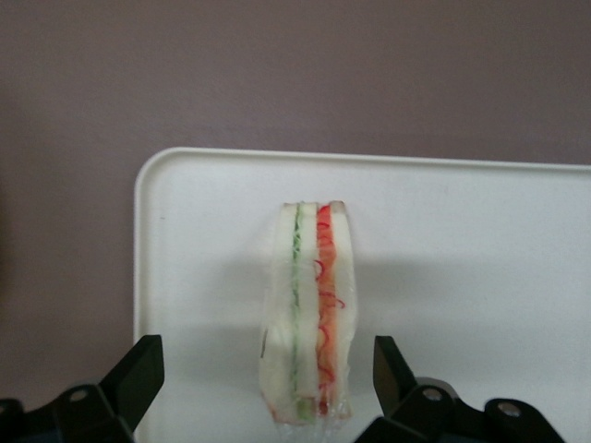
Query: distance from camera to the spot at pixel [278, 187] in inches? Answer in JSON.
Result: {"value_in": 10.6}
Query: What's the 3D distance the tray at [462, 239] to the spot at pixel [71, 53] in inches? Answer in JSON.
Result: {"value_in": 12.8}
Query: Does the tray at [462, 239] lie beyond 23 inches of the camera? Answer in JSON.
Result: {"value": false}
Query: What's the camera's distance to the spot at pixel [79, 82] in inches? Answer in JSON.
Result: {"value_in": 10.4}
